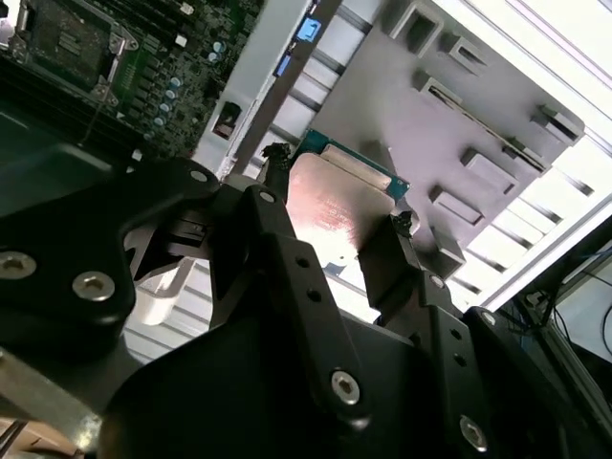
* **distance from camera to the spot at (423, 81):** 32.2 centimetres
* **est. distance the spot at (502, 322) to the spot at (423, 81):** 26.5 centimetres
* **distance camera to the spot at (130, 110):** 34.5 centimetres
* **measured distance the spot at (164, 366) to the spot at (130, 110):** 34.1 centimetres
